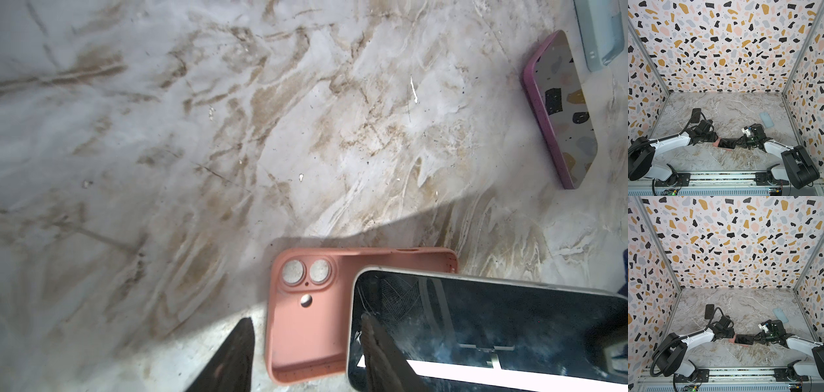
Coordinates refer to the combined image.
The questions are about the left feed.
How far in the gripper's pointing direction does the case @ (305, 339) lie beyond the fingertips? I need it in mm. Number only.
29

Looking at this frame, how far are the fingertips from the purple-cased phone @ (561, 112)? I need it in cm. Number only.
31.3

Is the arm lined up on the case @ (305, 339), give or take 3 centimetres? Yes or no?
No.

